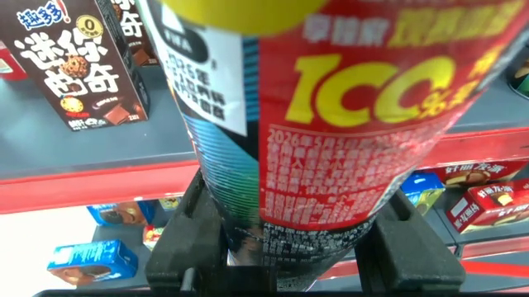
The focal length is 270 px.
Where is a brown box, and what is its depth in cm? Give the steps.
Location: (63, 38)
Edges: (31, 77), (125, 40)
Apparent size = √((125 − 31)² + (77 − 40)²) = 101 px
Real size ≈ 9.6 cm
Depth = focal length × real size ÷ apparent size = 270 × 9.6 ÷ 101 = 25.7 cm
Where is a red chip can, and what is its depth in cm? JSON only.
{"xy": [324, 87], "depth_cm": 3.7}
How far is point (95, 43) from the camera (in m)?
0.252
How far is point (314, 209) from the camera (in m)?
0.057
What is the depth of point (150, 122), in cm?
32.9
